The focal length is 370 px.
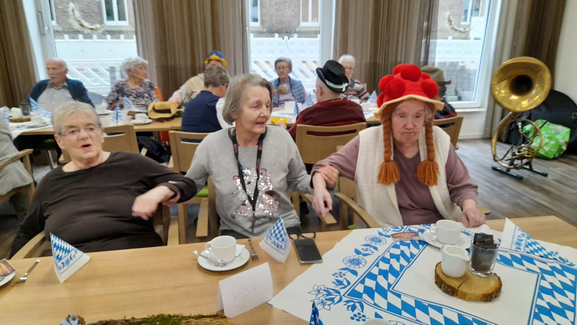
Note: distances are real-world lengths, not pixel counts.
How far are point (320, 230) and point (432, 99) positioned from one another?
4.60 ft

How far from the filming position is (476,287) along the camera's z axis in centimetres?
107

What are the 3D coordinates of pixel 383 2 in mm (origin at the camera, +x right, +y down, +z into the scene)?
(1342, -2253, 5195)

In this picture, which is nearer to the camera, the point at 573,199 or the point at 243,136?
the point at 243,136

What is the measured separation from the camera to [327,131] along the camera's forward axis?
2.76 meters

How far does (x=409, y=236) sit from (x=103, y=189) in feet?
4.29

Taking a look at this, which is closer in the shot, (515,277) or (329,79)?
(515,277)

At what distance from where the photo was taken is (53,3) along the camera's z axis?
4.81 meters

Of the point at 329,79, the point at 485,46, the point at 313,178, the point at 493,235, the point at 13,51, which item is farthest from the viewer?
the point at 485,46

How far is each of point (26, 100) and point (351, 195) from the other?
401cm

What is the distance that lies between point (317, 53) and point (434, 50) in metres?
1.76

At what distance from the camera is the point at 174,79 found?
16.5 feet

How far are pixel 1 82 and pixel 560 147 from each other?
7217 mm

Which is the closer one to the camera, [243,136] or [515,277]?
[515,277]

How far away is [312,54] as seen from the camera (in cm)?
571

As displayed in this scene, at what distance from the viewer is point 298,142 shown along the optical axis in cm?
278

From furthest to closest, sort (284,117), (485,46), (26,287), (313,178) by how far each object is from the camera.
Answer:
(485,46), (284,117), (313,178), (26,287)

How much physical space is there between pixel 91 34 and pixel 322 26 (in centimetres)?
323

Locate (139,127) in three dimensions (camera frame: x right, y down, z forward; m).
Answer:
(-1.32, -0.31, 3.25)

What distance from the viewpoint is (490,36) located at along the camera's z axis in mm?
5891

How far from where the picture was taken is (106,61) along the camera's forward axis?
5113 mm

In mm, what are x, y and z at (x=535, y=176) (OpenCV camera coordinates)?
(2951, 162, 4414)

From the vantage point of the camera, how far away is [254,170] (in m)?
1.82
